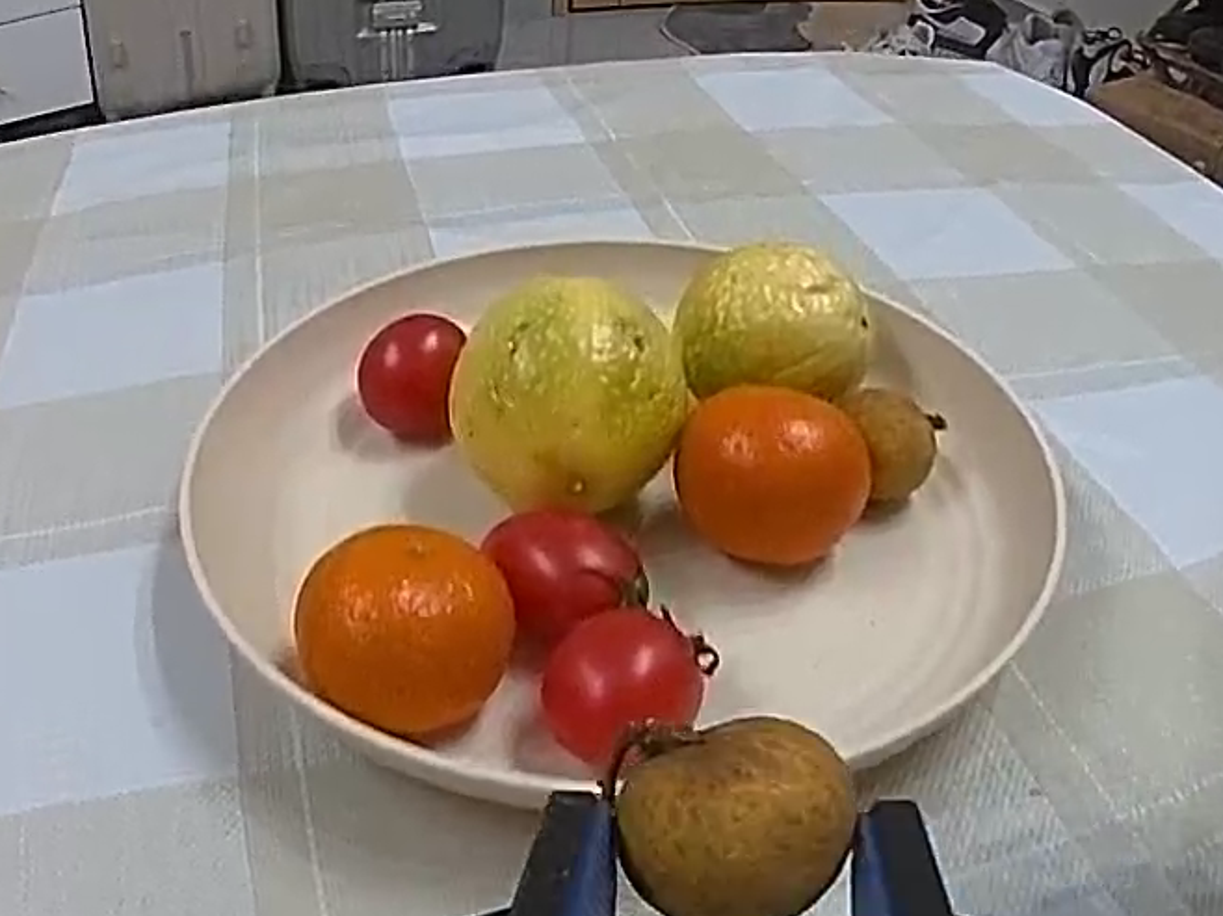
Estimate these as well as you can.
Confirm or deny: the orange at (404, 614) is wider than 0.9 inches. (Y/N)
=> Y
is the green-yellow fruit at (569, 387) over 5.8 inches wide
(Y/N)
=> N
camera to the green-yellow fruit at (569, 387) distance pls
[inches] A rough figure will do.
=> Somewhere near 12 inches.
